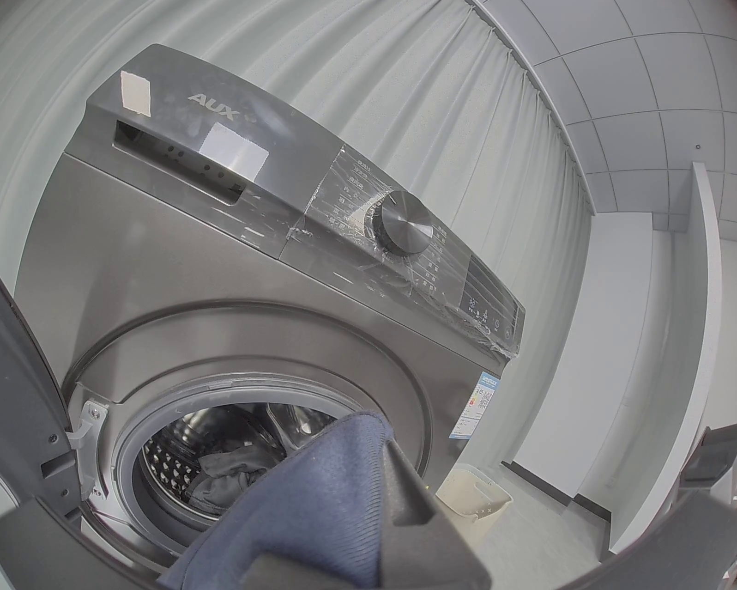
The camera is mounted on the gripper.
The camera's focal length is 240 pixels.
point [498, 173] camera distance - 108 cm.
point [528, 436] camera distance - 184 cm.
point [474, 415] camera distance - 33 cm.
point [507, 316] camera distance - 33 cm.
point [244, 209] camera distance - 16 cm.
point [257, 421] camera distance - 46 cm.
